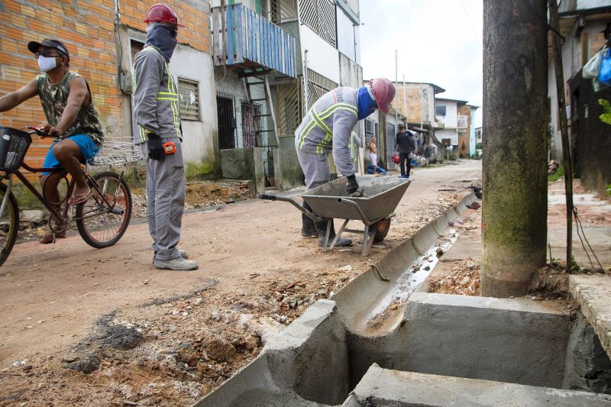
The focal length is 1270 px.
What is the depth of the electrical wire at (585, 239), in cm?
780.0
